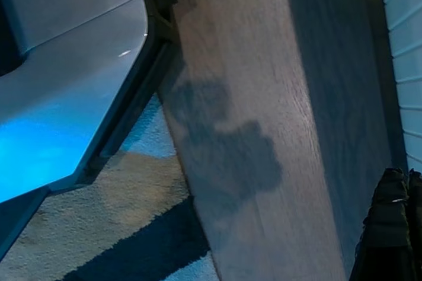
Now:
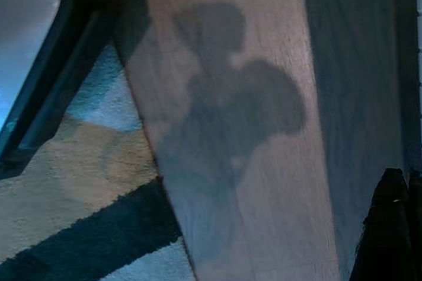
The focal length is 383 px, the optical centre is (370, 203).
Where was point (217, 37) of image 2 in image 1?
[238, 73]
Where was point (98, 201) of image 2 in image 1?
[138, 222]
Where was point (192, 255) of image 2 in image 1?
[219, 268]
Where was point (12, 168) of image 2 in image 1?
[91, 173]
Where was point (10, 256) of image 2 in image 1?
[58, 278]
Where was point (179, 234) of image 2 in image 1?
[208, 248]
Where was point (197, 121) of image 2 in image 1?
[223, 146]
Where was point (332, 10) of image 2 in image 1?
[332, 46]
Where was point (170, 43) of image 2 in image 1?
[200, 81]
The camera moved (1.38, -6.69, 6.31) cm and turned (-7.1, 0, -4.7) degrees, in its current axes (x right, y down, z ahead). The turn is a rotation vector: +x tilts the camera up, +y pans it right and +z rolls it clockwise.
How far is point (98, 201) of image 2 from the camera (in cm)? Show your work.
Match in image 1: (138, 222)
Lens distortion: small
Without the rotation = (138, 222) rotated by (7.1, 0, 4.7) degrees = (138, 155)
Disparity in y = 155 - 201 = -46 px
Pixels from centre = 155 - 203 = -48 px
Depth = (focal length * move down - pixels from centre * move ahead) / disparity = (383 * (-6.69) - (-48) * 6.31) / (-46) = (-2562.27 - (-302.88)) / (-46) = -2259.39 / (-46) = 49.1 cm
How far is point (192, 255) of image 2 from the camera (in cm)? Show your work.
Match in image 1: (219, 268)
Lens distortion: small
Without the rotation = (219, 268) rotated by (7.1, 0, 4.7) degrees = (218, 208)
Disparity in y = 208 - 255 = -47 px
Pixels from centre = 208 - 203 = 5 px
Depth = (focal length * move down - pixels from centre * move ahead) / disparity = (383 * (-6.69) - 5 * 6.31) / (-47) = (-2562.27 - 31.55) / (-47) = -2593.82 / (-47) = 55.2 cm
